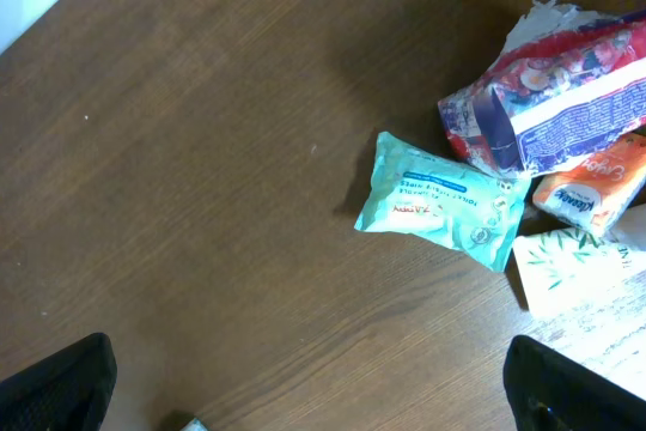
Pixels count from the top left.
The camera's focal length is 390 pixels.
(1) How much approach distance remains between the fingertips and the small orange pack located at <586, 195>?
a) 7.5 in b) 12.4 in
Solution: a)
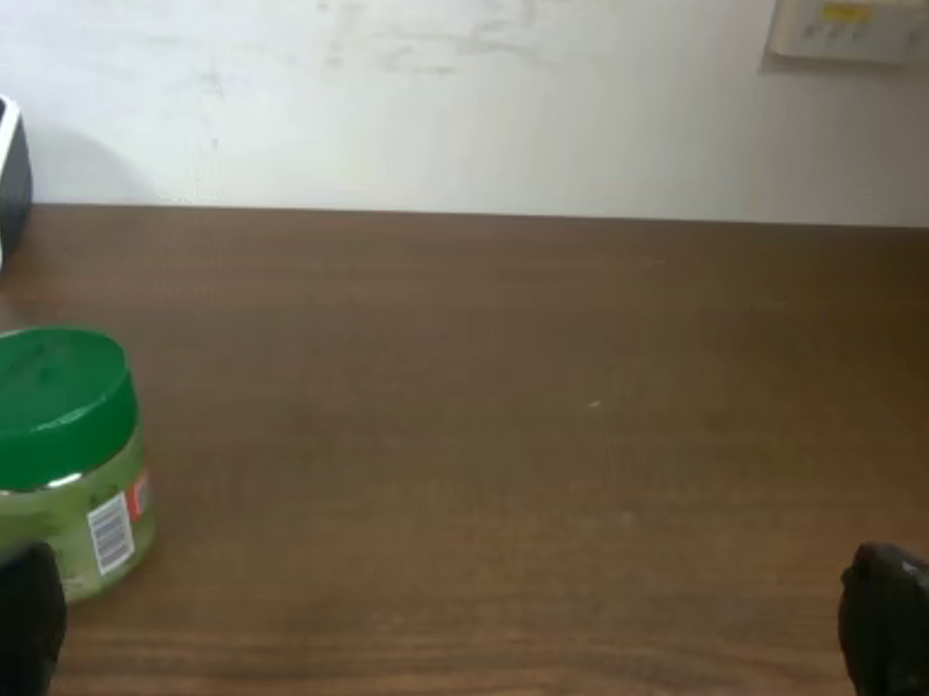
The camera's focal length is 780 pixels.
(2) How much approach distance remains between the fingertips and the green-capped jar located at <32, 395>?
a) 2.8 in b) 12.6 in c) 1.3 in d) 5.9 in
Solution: d)
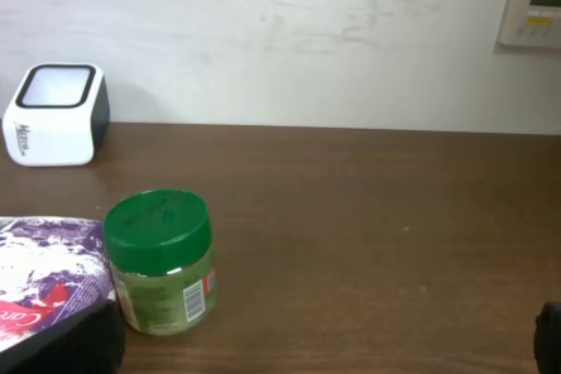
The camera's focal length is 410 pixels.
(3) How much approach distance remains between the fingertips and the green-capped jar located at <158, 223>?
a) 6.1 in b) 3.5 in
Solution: a)
